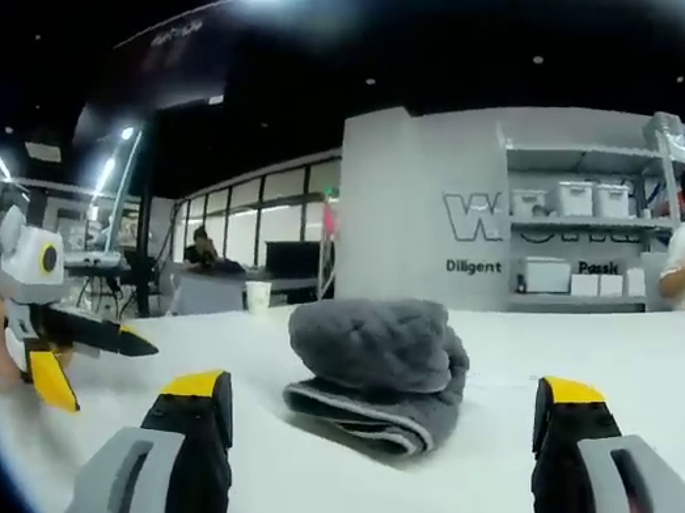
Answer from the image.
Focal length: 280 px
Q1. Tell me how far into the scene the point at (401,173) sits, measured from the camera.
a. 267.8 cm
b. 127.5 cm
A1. a. 267.8 cm

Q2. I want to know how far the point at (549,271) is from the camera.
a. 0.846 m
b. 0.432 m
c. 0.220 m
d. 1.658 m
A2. d. 1.658 m

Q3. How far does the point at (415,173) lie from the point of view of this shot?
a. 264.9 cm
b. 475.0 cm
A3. a. 264.9 cm

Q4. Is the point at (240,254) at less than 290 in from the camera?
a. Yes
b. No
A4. a. Yes

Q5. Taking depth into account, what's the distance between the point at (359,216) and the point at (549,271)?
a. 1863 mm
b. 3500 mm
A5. a. 1863 mm

